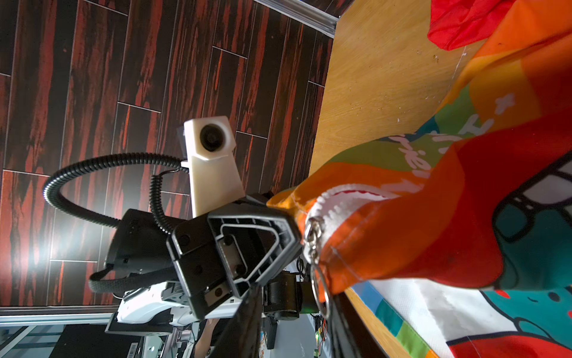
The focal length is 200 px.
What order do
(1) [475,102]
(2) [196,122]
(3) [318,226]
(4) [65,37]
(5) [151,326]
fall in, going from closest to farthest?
(3) [318,226] → (2) [196,122] → (1) [475,102] → (5) [151,326] → (4) [65,37]

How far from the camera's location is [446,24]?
0.837ft

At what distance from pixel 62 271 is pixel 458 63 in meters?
1.038

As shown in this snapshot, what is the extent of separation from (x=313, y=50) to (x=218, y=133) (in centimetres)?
71.5

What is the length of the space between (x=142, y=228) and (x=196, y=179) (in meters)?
0.087

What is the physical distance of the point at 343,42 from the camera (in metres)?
0.602

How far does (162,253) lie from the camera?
0.202 metres

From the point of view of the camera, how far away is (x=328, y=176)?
11.7 centimetres

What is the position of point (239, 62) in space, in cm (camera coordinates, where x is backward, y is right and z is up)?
(-66.9, -17.7, 35.8)

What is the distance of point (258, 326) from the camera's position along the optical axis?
7.1 centimetres

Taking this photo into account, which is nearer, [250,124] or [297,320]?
[297,320]

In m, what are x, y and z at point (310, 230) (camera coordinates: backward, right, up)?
(-0.099, 0.010, -0.025)

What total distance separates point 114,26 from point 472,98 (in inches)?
32.96

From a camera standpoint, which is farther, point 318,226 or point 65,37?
point 65,37

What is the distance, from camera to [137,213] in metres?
0.202

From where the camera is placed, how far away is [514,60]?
16.9 centimetres

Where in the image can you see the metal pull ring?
[319,279]

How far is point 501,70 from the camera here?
17.5 cm
